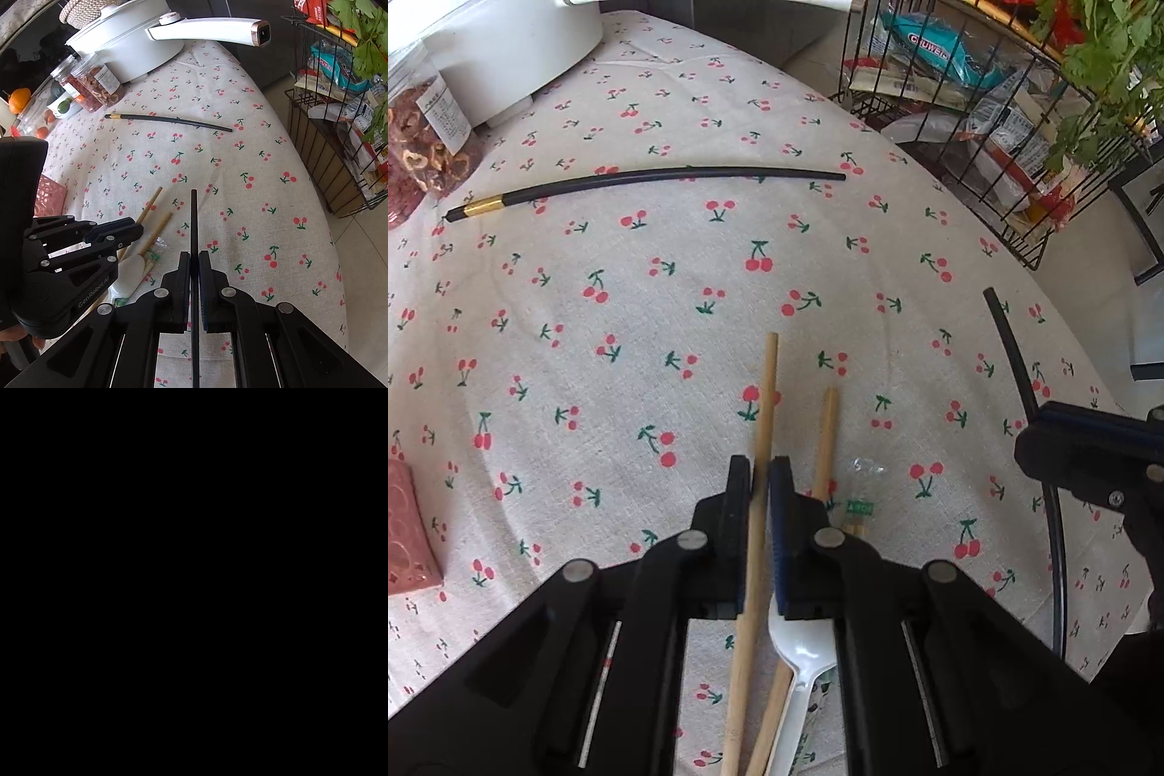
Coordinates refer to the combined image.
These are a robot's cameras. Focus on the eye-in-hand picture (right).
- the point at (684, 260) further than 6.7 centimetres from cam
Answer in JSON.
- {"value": true}
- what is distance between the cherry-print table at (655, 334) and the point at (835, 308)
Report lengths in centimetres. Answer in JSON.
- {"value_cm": 7.7}
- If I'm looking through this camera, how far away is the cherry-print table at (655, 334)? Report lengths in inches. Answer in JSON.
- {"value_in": 5.7}
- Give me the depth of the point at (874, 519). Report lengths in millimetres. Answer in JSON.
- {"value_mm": 133}
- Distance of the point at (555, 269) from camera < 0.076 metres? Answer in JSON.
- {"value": false}
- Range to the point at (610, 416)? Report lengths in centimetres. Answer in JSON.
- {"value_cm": 13.5}
